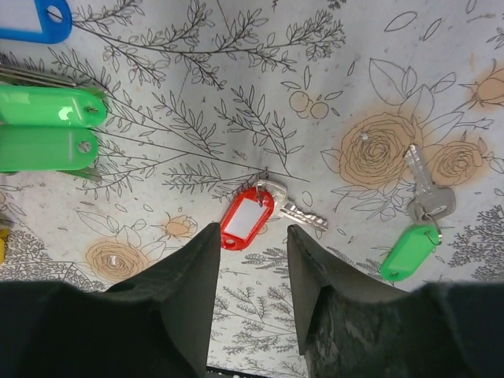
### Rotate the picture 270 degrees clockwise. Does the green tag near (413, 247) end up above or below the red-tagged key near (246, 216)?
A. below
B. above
B

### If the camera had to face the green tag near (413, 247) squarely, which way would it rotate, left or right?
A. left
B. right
B

